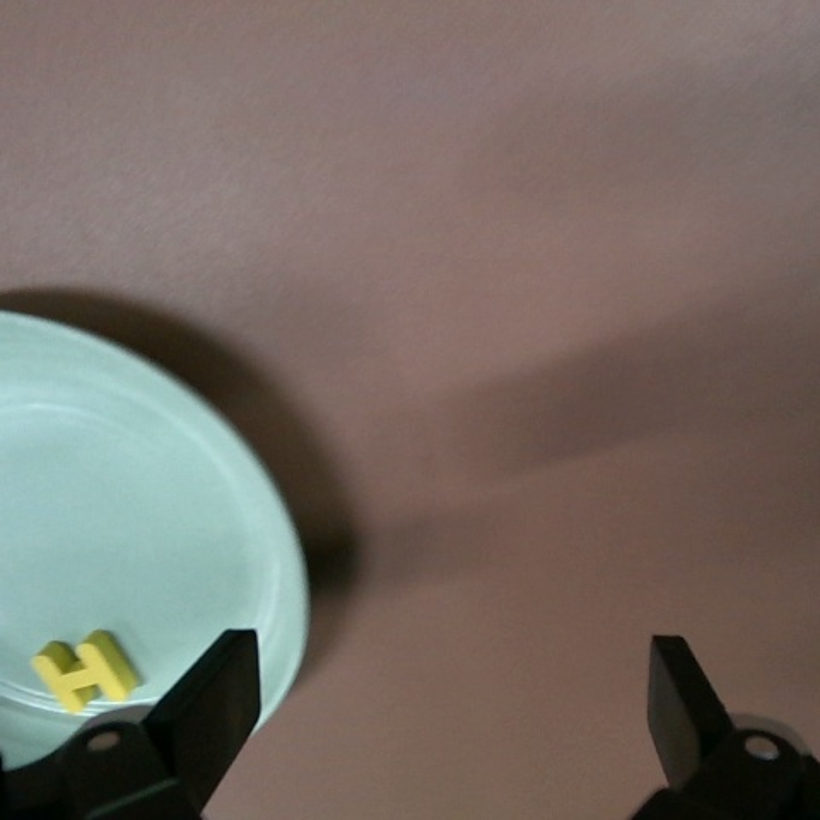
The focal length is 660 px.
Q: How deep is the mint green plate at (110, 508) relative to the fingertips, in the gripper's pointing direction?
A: Roughly 8.9 cm.
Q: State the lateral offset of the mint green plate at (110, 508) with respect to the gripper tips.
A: About 13.8 cm to the left.
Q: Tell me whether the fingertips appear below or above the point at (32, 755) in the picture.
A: The fingertips appear above the point at (32, 755) in the picture.
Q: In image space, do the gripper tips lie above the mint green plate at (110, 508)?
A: No.
